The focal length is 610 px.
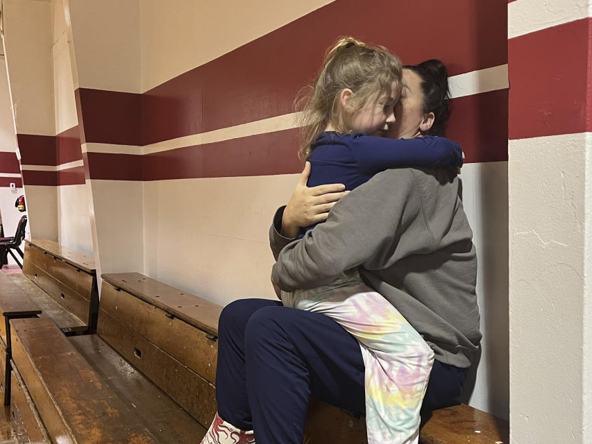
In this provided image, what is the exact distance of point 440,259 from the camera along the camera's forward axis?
1.36 meters

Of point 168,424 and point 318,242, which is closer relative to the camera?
point 318,242

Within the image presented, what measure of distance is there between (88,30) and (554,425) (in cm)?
342

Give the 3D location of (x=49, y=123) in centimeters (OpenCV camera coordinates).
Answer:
(-230, -92, 572)

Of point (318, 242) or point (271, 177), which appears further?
point (271, 177)

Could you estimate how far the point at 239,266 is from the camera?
270cm

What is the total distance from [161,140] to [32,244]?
8.67 ft

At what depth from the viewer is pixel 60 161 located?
565cm

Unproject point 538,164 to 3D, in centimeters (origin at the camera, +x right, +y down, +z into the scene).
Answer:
(42, -10, 106)

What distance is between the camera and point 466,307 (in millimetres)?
1370

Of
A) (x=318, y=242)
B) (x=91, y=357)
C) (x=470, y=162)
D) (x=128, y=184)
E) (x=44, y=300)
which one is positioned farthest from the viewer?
(x=44, y=300)

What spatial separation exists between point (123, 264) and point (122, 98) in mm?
1015

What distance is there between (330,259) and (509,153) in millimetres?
385

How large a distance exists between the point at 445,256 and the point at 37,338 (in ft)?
7.48

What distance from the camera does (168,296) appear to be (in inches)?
115

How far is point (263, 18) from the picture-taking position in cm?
243

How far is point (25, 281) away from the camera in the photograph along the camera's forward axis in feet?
17.9

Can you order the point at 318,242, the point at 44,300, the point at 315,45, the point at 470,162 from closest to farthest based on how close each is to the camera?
the point at 318,242, the point at 470,162, the point at 315,45, the point at 44,300

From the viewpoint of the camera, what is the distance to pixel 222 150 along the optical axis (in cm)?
281

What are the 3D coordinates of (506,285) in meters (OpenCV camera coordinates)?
(0.49, 0.15, 1.43)

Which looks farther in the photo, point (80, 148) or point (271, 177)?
point (80, 148)

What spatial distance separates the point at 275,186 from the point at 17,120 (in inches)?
161

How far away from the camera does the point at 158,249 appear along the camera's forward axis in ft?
12.0
